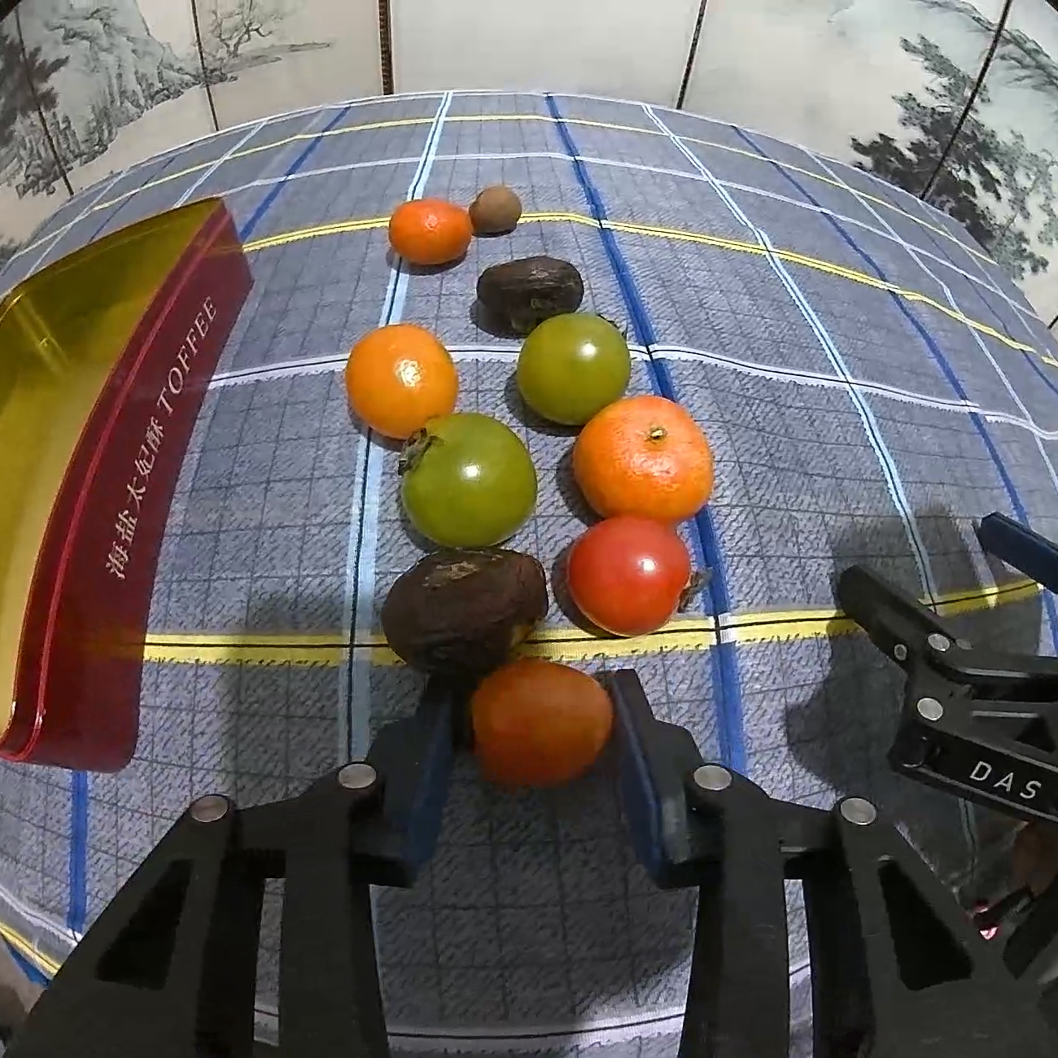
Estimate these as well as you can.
Q1. How wide do my fingers need to spread to hold the dark wrinkled fruit at pixel <464, 608>? No need to be exact.
A1. approx. 0.04m

Q2. Measure the width of the red-orange tomato from the image. No need to be exact.
A2. approx. 0.03m

Q3. How far from the camera would you say the orange at pixel <540, 718> is? No need to be exact.
A3. approx. 0.10m

